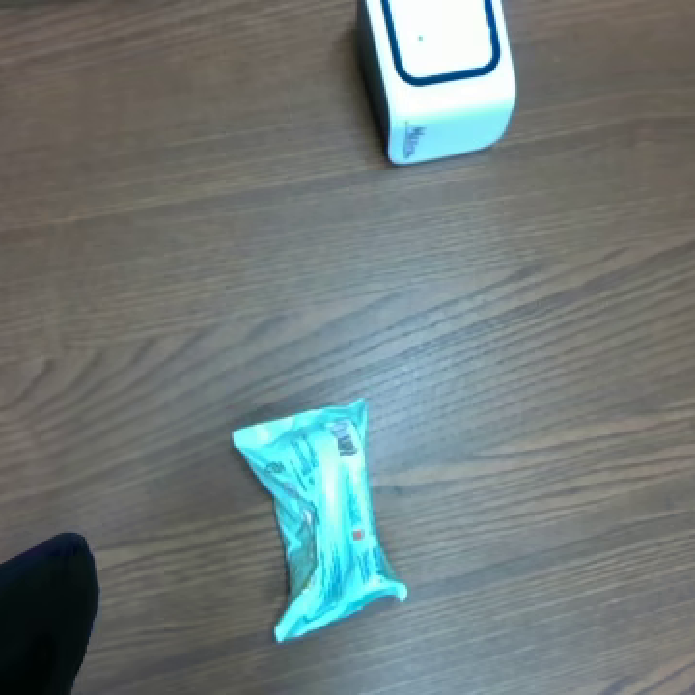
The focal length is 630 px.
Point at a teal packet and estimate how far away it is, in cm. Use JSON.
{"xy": [302, 450], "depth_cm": 37.8}
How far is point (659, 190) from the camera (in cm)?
48.4
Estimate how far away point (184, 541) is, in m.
0.385
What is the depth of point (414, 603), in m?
0.398
